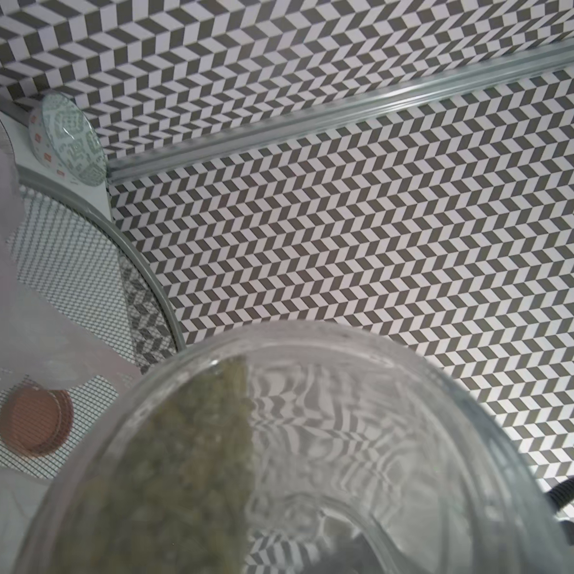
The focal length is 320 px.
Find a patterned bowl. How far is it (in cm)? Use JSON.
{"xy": [67, 148], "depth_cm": 45.5}
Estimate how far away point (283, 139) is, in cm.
61.0
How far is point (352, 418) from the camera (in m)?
0.090
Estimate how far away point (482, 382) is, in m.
0.602
